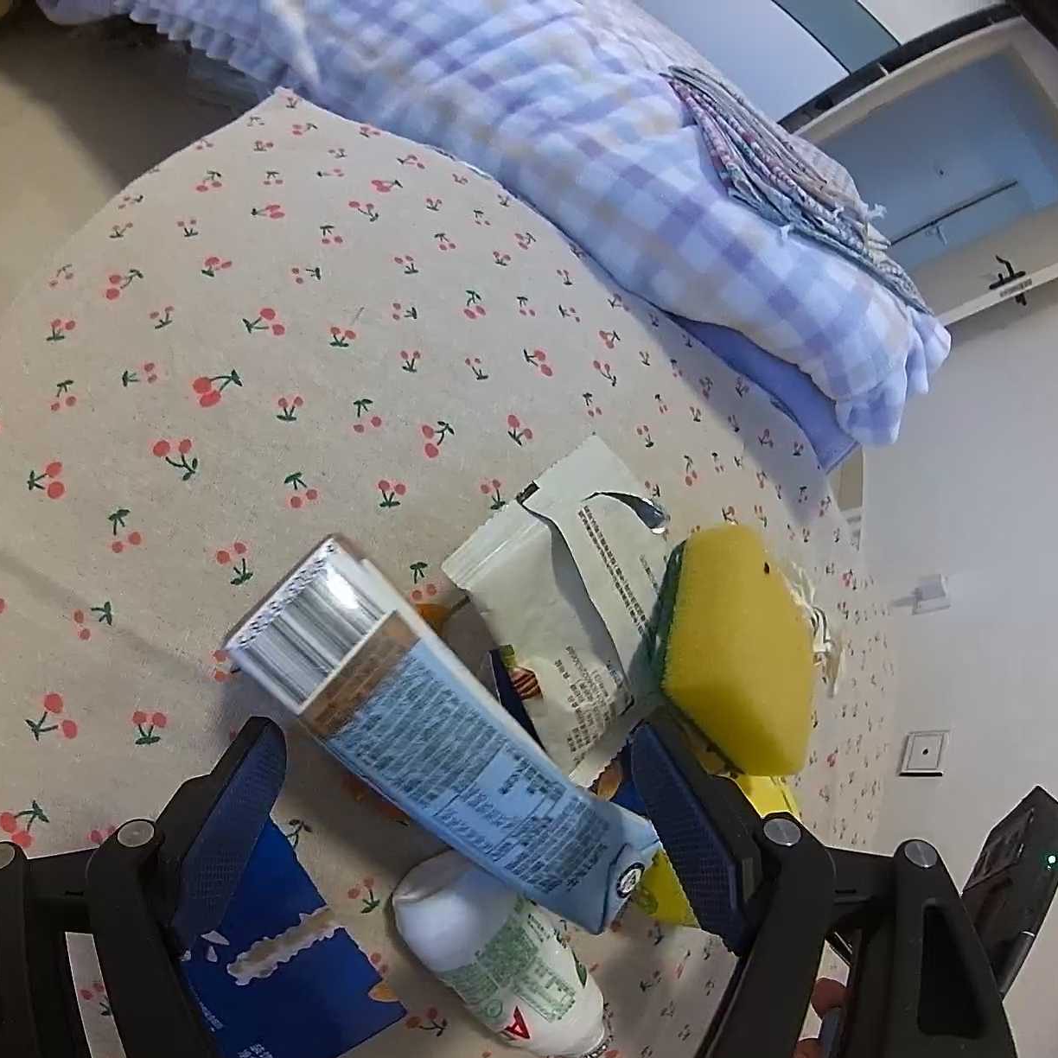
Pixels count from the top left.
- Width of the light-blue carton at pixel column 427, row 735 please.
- 3.0 centimetres
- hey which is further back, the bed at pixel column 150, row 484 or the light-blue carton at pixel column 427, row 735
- The bed
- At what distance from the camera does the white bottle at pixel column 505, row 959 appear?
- 14.3 centimetres
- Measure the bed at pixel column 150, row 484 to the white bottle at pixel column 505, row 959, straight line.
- 19.1 centimetres
